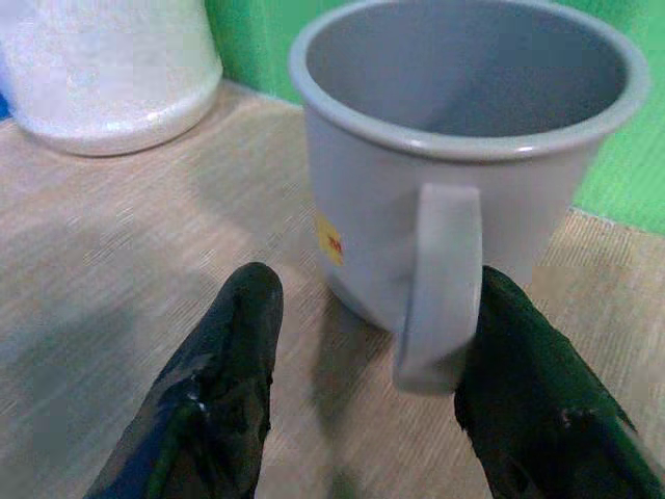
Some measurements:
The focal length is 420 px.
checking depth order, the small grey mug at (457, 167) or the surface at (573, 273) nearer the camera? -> small grey mug at (457, 167)
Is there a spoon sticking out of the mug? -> No, there isn't
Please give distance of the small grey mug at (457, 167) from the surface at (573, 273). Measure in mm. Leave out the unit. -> 103
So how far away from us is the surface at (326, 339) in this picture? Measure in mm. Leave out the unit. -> 138
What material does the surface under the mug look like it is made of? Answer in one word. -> Wood
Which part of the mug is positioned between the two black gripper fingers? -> The handle
